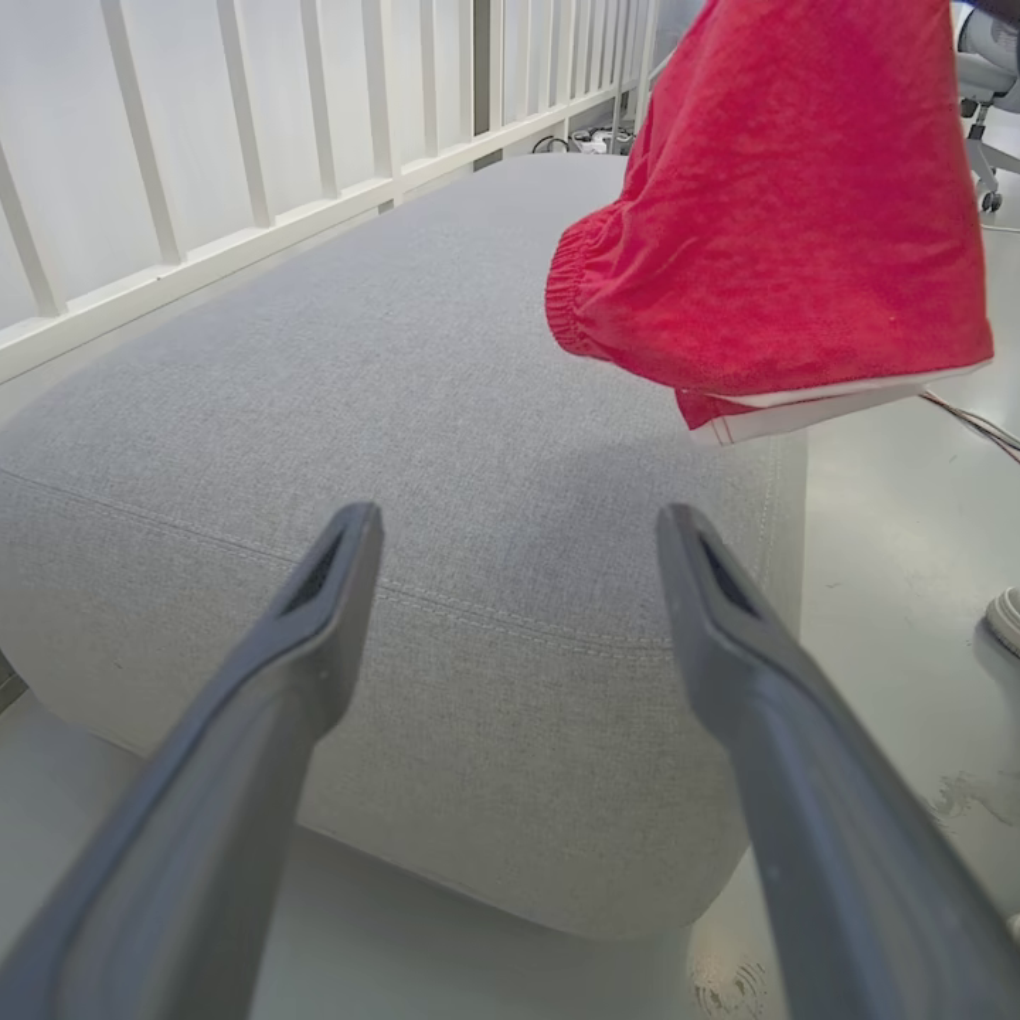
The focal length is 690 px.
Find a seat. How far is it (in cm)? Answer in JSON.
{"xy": [384, 424], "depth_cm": 42.2}
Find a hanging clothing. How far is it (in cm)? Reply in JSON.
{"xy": [794, 227], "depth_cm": 21.1}
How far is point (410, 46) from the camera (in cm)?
138.9
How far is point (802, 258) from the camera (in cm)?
21.1
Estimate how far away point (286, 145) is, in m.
1.137
